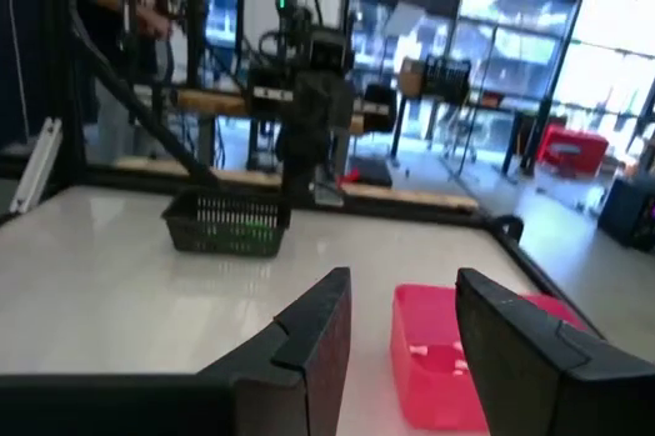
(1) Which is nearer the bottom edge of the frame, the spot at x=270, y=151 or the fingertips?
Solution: The fingertips are nearer the bottom of the frame than the spot at x=270, y=151.
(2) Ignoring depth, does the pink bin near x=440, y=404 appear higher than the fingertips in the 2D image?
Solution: No.
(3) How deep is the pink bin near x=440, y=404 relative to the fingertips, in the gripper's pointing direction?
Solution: The gripper's remaining advance to be level with the pink bin is 0.150 metres.
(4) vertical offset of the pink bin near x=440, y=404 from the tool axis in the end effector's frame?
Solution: The TCP, moving up or down in the tool frame to center on the pink bin near x=440, y=404, needs to go 0.186 metres down.
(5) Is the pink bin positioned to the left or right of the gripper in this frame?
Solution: The pink bin is positioned to the gripper's right.
